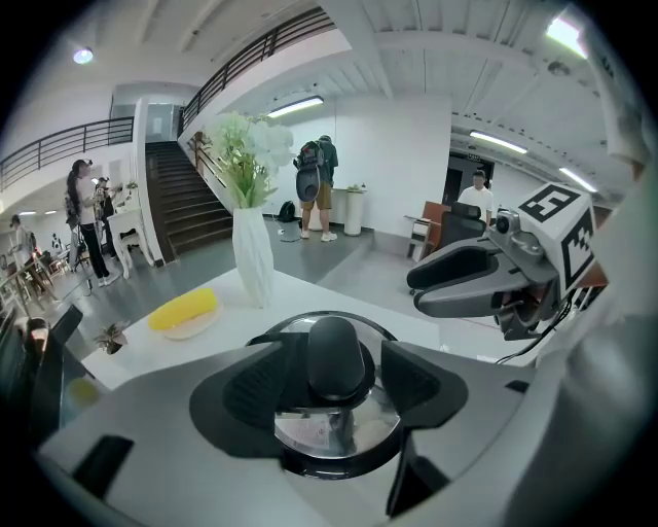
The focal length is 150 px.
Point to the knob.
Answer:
(338, 354)

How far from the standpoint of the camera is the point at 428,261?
6.45 inches

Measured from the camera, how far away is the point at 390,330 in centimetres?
28.9

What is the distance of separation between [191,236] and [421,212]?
3659 millimetres

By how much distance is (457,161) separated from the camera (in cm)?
329.1

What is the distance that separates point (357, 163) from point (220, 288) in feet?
9.477

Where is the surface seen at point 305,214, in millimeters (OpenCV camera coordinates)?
(-391, -768, 2244)

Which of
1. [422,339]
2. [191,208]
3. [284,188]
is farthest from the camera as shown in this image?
[284,188]

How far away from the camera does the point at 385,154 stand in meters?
2.185

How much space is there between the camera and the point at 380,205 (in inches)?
100.64

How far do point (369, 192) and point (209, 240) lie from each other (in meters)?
2.758

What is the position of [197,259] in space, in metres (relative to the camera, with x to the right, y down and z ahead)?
(-1.672, -0.074, 1.585)

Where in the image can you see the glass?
(330, 428)

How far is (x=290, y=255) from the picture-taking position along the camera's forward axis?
1.809m

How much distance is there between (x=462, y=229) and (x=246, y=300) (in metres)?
1.904

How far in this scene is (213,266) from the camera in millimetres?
1515

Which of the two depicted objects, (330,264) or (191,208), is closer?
(330,264)

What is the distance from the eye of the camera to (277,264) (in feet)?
5.292

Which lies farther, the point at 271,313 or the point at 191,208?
the point at 191,208
